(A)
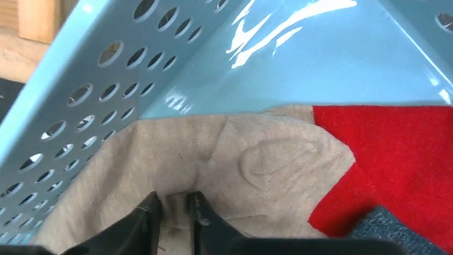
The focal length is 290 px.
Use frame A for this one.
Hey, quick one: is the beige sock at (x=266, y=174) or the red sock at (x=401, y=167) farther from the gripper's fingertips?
The red sock.
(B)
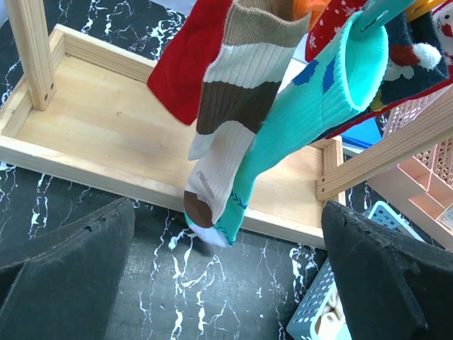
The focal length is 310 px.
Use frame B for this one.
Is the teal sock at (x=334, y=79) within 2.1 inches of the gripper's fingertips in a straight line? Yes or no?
No.
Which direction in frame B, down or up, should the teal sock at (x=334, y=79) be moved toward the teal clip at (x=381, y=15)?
Up.
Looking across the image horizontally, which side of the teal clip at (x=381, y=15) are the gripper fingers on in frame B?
Left.
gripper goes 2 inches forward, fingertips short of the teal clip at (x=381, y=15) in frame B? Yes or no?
Yes.
